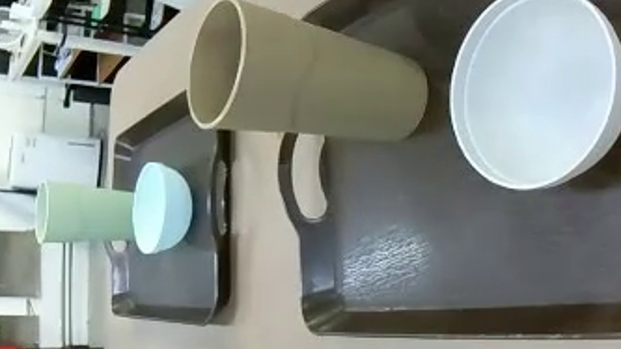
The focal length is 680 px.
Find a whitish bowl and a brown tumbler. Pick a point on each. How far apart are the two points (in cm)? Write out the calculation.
Whitish bowl: pixel (543, 84), depth ≈ 38.6 cm
Brown tumbler: pixel (308, 81), depth ≈ 43.0 cm
Gap in the image plane ≈ 14.0 cm
Depth gap = 43.0 - 38.6 = 4.4 cm
Distance = sqrt(gap in the image plane^2 + depth gap^2) = sqrt(14.0^2 + 4.4^2) = 14.7 cm
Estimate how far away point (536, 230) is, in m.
0.413
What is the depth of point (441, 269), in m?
0.481
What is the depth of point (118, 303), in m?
1.035
